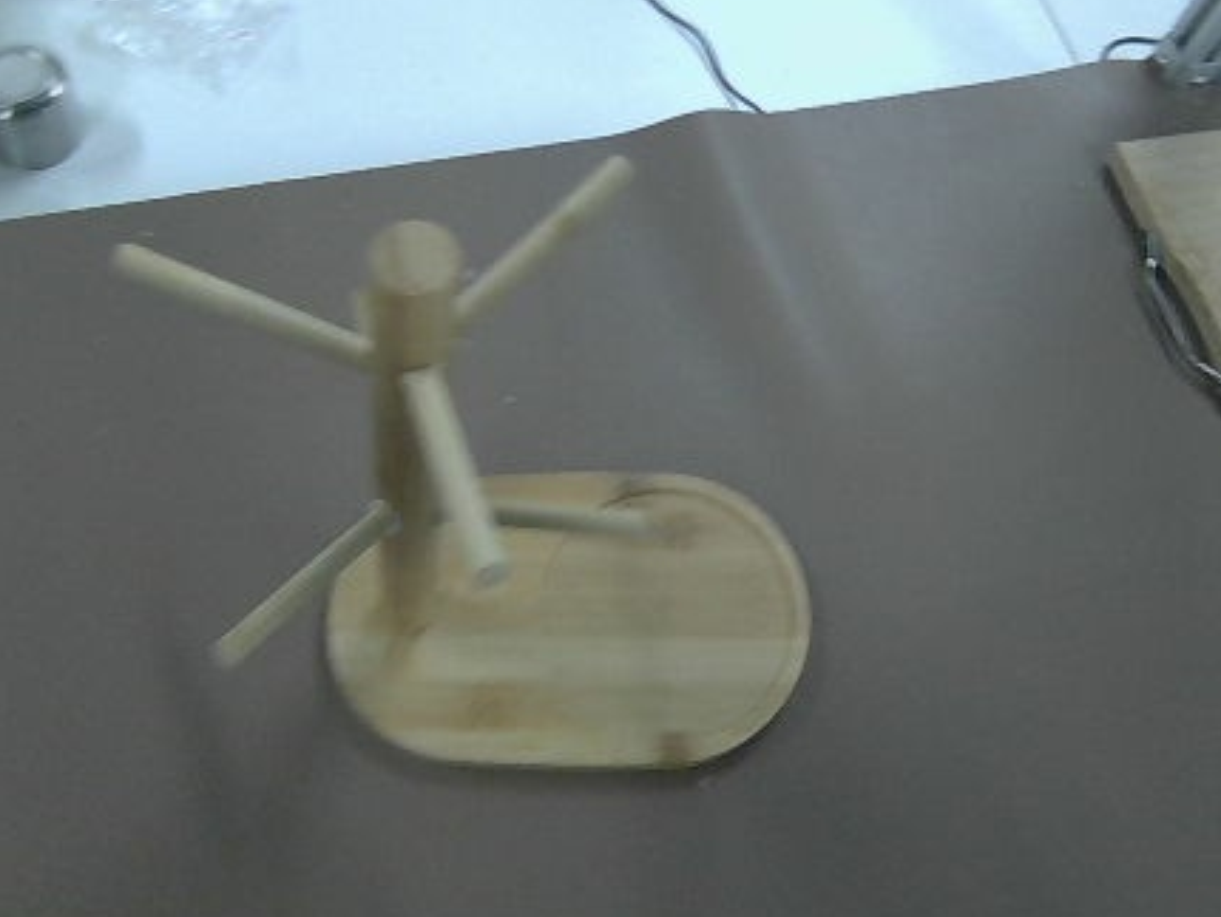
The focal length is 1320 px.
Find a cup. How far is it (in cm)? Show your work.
Position in the image: (18, 92)
Opposite edges: (2, 48), (41, 166)
Size in the image = √((41 - 2)² + (166 - 48)²) = 124 px
Real size ≈ 7.3 cm
Distance from the camera = focal length · real size / size in the image = 1320 · 7.3 / 124 = 77.7 cm
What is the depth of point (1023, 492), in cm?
69.0
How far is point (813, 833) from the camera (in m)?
0.58
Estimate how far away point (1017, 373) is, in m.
0.73
